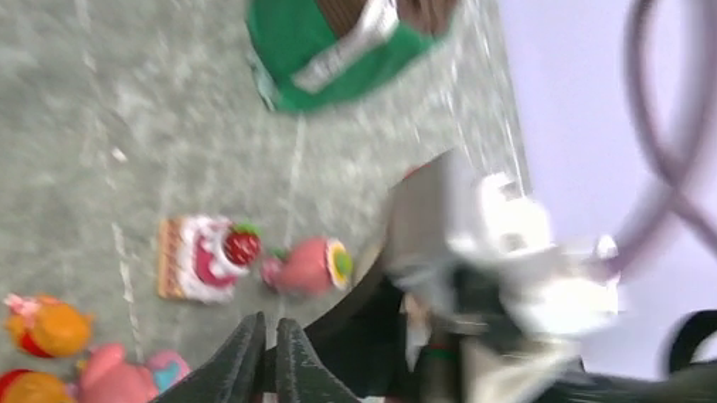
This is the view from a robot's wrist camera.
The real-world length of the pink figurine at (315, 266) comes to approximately 6.3 cm.
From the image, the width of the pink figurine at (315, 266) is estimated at 3.7 cm.
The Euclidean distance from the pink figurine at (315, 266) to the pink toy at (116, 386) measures 14.4 cm.
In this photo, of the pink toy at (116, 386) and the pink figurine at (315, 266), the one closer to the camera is the pink toy.
